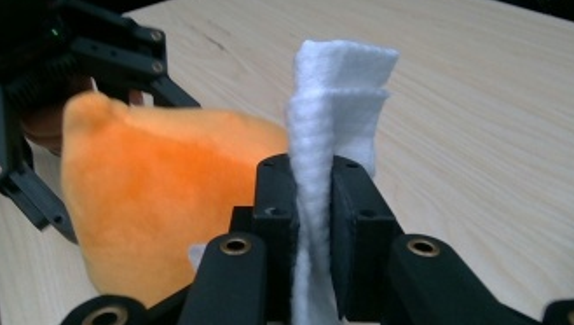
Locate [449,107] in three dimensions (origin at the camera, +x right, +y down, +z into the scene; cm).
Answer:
(14.1, -4.8, 33.6)

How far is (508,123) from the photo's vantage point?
0.32m

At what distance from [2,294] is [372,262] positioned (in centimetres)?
24.3

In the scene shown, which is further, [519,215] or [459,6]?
[459,6]

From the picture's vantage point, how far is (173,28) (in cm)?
48.5

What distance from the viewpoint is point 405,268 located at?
63 millimetres

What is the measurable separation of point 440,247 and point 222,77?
349 mm

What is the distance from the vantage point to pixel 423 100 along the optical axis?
34.5 cm

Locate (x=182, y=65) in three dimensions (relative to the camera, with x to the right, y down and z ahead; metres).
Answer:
(-0.116, -0.108, 0.414)

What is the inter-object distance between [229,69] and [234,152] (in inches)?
11.93

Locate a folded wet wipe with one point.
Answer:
(335,114)

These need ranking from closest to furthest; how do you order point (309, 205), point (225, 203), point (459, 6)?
point (309, 205), point (225, 203), point (459, 6)

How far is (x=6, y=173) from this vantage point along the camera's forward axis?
151 mm

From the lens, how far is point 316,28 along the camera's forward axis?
463mm

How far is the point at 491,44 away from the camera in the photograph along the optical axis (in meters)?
0.42

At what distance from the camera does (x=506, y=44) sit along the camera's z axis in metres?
0.41

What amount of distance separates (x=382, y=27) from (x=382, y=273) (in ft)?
1.44

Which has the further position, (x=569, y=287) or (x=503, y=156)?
(x=503, y=156)
